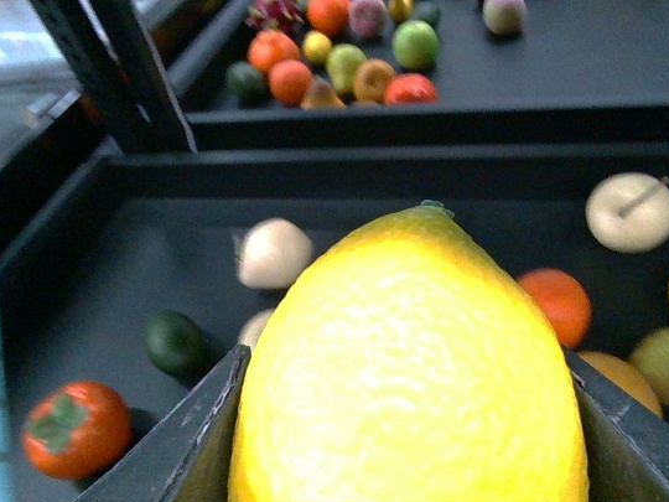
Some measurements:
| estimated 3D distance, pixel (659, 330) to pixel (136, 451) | 21 in |
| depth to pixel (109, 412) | 19 in |
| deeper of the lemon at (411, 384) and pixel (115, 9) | pixel (115, 9) |
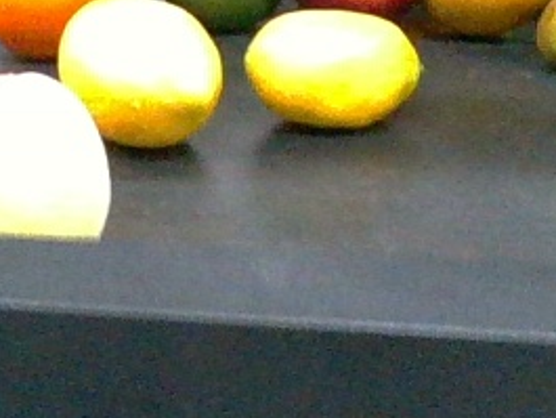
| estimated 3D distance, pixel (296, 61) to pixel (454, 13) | 7 in |
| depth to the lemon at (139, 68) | 14 in |
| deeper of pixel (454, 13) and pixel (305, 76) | pixel (454, 13) |
